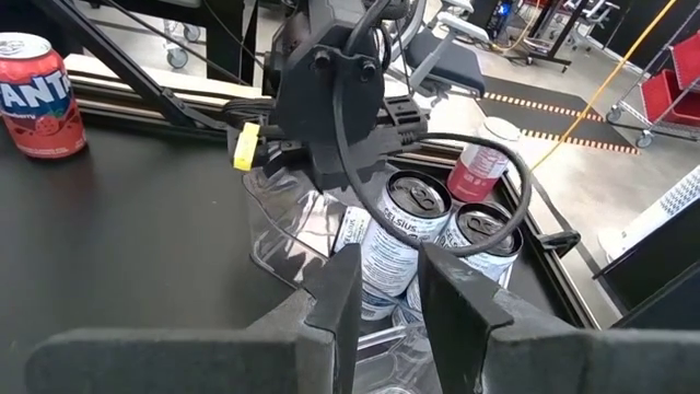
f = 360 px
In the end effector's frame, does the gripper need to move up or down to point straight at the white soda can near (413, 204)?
down
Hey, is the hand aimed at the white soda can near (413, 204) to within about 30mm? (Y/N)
N.
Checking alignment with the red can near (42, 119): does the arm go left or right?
left
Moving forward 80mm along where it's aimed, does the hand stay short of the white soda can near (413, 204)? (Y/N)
Y.
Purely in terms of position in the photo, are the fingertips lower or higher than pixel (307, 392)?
Higher.
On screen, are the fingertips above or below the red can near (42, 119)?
Below.
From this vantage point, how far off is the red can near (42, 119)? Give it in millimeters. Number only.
376
